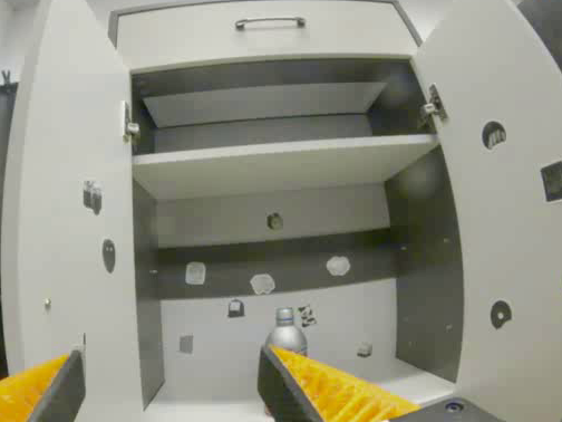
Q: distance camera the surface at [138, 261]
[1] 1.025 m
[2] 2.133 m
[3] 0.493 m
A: [3] 0.493 m
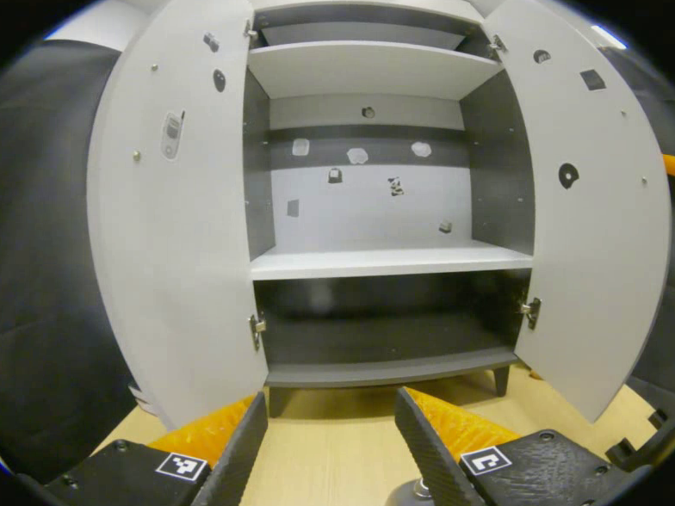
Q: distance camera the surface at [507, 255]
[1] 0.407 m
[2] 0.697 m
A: [1] 0.407 m
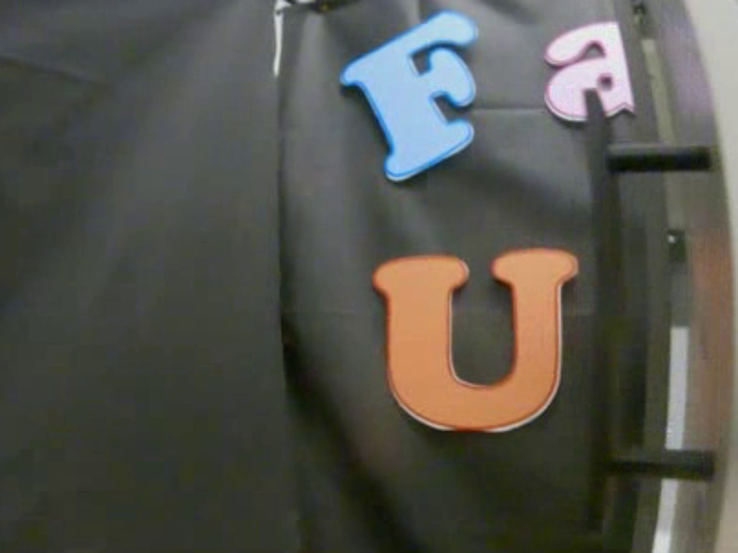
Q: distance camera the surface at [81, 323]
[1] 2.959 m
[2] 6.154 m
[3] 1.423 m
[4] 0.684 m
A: [4] 0.684 m
